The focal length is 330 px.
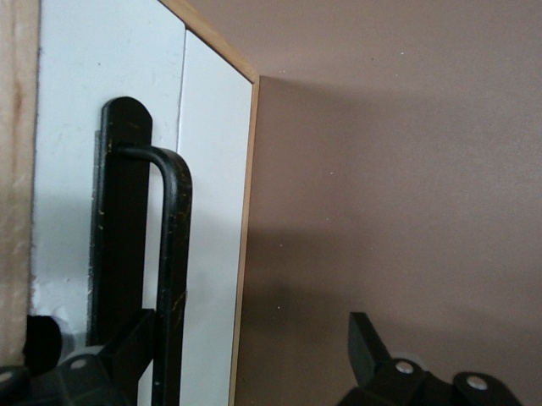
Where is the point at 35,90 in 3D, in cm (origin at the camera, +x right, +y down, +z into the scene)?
(-7.8, -3.8, 10.7)

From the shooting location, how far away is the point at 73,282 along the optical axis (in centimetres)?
12.8

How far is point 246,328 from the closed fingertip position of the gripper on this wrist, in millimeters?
147

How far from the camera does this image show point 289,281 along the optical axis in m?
0.288

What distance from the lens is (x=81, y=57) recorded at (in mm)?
121

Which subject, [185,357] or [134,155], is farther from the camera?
[185,357]

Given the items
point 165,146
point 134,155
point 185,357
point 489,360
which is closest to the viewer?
point 134,155

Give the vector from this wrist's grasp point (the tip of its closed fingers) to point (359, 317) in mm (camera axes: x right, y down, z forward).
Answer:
(48, -14, -21)

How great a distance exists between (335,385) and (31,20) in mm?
301

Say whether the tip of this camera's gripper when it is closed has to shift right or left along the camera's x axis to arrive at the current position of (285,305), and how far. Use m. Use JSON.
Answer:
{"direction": "right", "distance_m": 0.021}

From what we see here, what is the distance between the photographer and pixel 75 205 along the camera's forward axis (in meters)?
0.126

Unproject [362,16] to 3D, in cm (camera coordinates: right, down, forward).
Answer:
(7.2, -15.4, 26.4)

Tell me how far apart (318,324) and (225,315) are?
0.079 m

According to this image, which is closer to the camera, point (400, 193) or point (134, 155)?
point (134, 155)

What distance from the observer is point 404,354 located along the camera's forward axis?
0.246 meters

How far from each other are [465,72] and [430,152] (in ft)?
0.206

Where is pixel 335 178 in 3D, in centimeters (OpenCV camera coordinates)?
(5.2, -2.3, 27.3)

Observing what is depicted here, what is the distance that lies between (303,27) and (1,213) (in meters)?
0.261

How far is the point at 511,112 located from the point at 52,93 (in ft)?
0.901

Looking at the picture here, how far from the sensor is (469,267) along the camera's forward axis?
0.242m

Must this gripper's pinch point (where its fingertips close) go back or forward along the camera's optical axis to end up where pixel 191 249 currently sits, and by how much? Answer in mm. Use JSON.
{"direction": "forward", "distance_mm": 47}

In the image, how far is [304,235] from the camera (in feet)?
0.926

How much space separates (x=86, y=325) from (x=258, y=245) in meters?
0.173

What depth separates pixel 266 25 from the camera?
0.290 metres

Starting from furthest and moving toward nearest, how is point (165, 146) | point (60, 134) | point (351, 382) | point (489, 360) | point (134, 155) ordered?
point (351, 382) → point (489, 360) → point (165, 146) → point (134, 155) → point (60, 134)

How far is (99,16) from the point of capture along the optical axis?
12.7 cm
